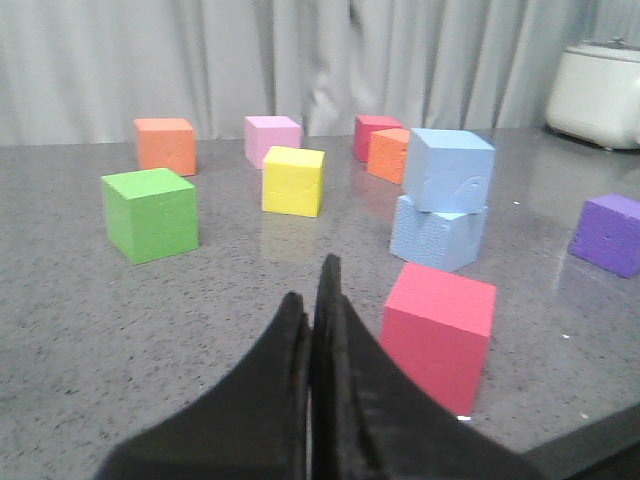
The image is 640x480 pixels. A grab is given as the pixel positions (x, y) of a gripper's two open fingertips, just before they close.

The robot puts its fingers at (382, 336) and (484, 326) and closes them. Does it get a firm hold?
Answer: No

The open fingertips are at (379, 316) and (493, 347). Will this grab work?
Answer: Yes

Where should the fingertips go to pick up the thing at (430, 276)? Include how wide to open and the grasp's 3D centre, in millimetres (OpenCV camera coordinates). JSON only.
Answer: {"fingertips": [[373, 314], [500, 353]], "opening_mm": 84, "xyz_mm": [75, 76, 325]}

